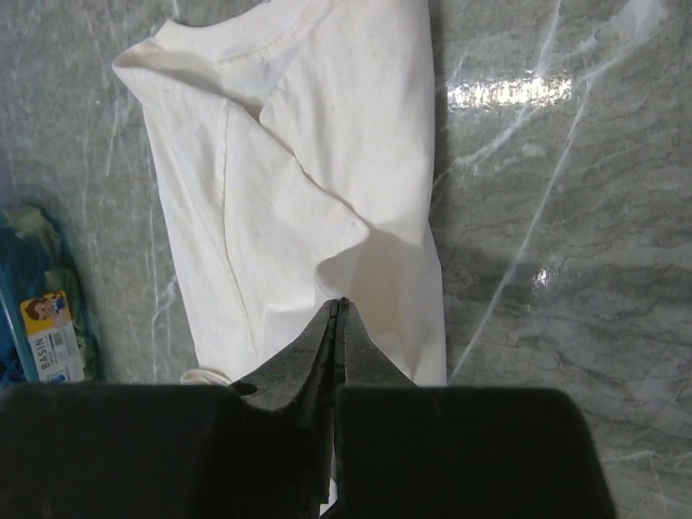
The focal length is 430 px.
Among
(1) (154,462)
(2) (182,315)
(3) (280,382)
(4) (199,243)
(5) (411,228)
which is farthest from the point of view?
(2) (182,315)

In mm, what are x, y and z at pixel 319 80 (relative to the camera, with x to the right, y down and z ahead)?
(-17, -87, 208)

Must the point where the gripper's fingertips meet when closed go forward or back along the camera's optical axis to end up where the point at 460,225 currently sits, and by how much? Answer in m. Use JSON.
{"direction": "forward", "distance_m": 0.050}

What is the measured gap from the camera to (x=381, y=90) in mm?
188

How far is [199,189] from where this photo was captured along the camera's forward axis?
0.276 m

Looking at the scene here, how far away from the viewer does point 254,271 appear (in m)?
0.274

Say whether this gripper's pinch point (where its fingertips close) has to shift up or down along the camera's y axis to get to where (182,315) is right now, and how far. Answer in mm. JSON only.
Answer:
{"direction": "down", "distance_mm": 35}

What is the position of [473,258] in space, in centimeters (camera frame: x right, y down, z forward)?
(5.6, 0.1, 20.0)

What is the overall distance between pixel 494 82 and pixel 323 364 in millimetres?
140

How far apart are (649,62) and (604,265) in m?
0.073

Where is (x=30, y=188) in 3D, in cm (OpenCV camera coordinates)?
(-42.7, -9.1, 55.5)

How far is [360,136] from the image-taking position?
0.681ft

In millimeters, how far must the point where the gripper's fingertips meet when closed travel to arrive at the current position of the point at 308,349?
51

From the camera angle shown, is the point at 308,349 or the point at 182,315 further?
the point at 182,315

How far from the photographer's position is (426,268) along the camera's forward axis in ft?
0.679

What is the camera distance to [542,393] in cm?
3.4

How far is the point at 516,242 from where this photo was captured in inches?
7.30

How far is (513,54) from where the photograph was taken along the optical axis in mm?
166

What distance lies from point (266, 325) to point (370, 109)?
6.16 inches

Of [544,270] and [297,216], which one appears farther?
[297,216]

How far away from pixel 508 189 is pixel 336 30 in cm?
10.3

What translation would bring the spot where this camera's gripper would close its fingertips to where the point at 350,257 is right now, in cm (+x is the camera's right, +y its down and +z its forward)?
(0.3, -1.8, 7.8)

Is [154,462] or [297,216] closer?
[154,462]

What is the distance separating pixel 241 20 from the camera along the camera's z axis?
0.241 metres

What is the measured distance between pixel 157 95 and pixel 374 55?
16.6cm

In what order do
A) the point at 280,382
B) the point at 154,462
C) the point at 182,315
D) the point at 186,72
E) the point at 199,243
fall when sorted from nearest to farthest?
the point at 154,462
the point at 280,382
the point at 186,72
the point at 199,243
the point at 182,315

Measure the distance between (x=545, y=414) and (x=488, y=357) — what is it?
188 millimetres
